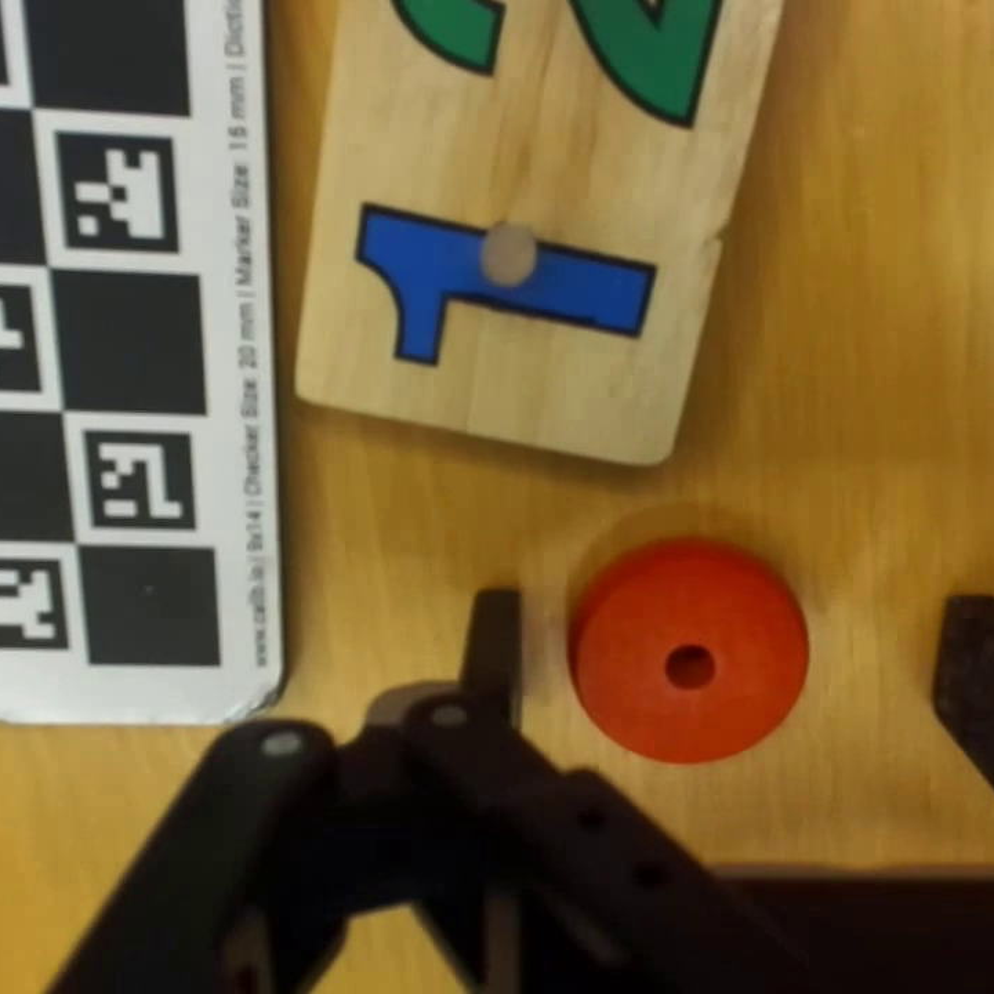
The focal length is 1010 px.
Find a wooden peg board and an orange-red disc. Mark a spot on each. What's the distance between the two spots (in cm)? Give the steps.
Wooden peg board: at (489, 401), depth ≈ 14.0 cm
Orange-red disc: at (690, 650), depth ≈ 15.7 cm
Gap in the image plane ≈ 4.8 cm
Depth gap = 15.7 - 14.0 = 1.7 cm
Distance = √(gap in the image plane² + depth gap²) = √(4.8² + 1.7²) = 5.1 cm
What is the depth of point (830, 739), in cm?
16.8
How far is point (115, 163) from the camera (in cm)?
13.4
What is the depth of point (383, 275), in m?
0.134
